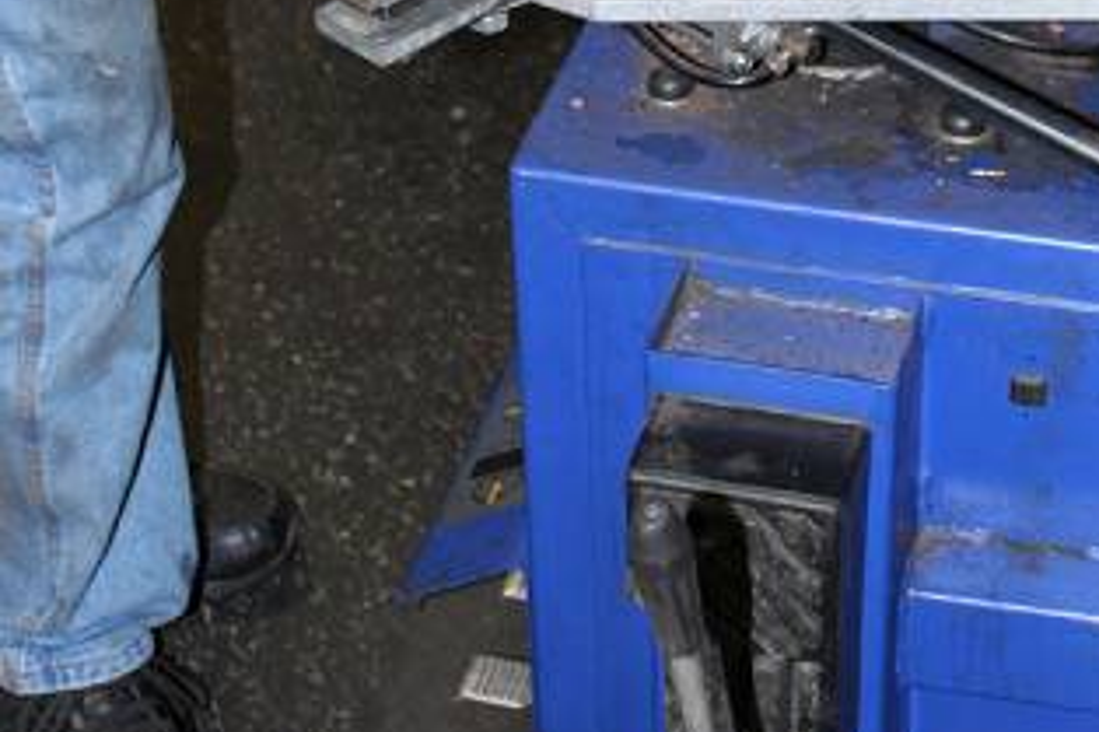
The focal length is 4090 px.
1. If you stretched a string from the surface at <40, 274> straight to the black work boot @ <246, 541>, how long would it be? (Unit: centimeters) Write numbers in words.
thirty-three centimetres
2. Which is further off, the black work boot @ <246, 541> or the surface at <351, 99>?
the surface at <351, 99>
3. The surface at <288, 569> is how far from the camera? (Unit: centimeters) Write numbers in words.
two hundred twenty-eight centimetres
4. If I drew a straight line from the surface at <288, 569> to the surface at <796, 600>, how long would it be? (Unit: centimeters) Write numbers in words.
sixty-three centimetres
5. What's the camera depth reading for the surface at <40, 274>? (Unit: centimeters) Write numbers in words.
one hundred ninety-eight centimetres
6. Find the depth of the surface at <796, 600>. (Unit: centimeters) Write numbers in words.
one hundred seventy-three centimetres
